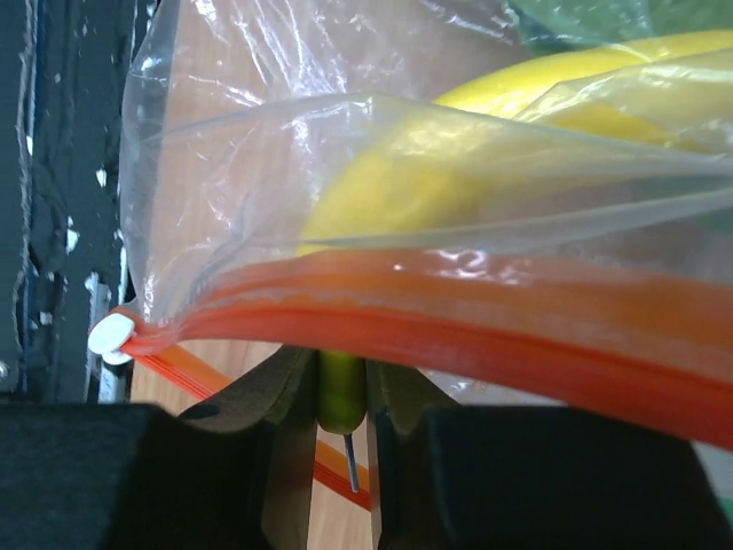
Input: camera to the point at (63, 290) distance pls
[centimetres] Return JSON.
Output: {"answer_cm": 26.4}
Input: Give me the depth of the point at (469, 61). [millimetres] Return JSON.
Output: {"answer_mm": 189}
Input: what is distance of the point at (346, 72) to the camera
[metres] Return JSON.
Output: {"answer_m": 0.201}
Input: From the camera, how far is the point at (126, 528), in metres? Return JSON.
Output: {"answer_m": 0.031}
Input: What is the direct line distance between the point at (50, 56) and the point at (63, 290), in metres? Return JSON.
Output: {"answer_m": 0.129}
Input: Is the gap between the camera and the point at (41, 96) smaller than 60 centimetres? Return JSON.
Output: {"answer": true}
